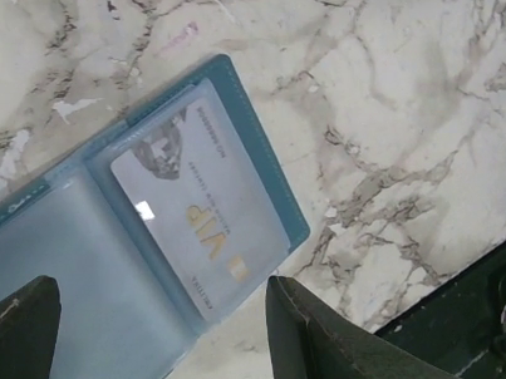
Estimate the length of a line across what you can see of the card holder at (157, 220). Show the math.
Physical size ≈ 9.9 cm
Opposite edges: (64, 159), (199, 336)
Size in the image = √((199 - 64)² + (336 - 159)²) = 223 px
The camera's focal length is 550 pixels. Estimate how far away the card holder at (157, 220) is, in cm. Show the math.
Distance = focal length · physical size / size in the image = 550 · 9.9 / 223 = 24.4 cm
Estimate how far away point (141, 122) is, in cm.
22.0
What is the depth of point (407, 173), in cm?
32.8
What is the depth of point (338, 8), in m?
0.284
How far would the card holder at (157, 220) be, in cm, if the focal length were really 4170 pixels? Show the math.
Distance = focal length · physical size / size in the image = 4170 · 9.9 / 223 = 185.1 cm
